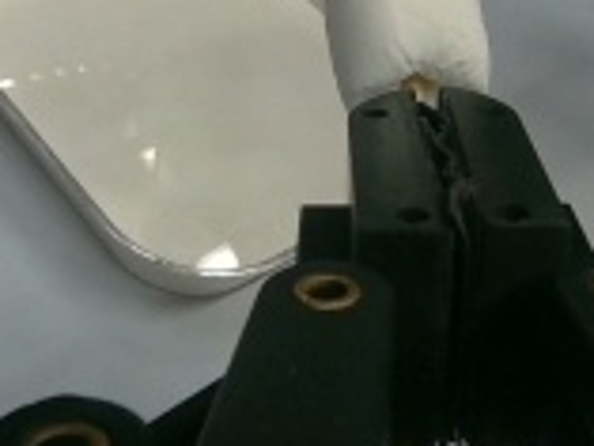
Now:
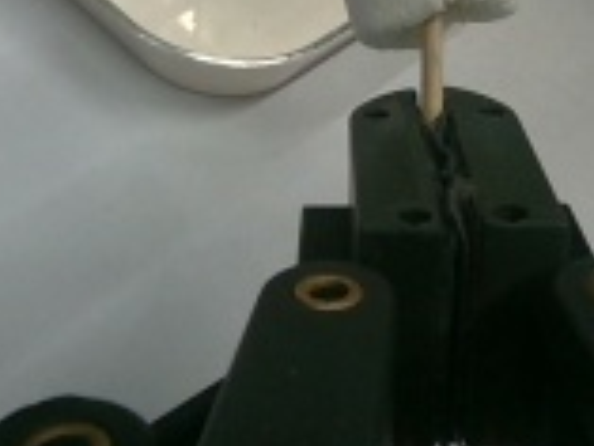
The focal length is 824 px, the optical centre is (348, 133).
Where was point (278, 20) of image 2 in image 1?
[240, 225]
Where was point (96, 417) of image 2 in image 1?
on the gripper
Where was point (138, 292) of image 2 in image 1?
out of view
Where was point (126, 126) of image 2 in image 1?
[90, 315]
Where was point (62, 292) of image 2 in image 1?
out of view
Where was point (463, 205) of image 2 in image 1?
on the gripper
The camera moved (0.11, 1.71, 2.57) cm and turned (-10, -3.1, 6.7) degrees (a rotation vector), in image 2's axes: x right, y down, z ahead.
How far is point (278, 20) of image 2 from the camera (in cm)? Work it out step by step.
Match in image 1: (240, 225)
Lens distortion: small
With the camera's turn undone = (240, 225) rotated by (10, 3.1, -6.7) degrees = (288, 90)
Parallax in y = 90 − 20 = 70 px
Pixels from centre = 90 − 133 = -43 px
Depth = (focal length × move down − pixels from centre × move ahead) ÷ parallax = (824 × 1.71 − (-43) × 2.57) ÷ 70 = (1409.04 − (-110.51)) ÷ 70 = 1519.55 ÷ 70 = 21.7 cm
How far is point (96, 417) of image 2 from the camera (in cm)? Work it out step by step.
Match in image 1: it moves with the camera, so can't triangulate
Depth by eye ≈ 6.1 cm
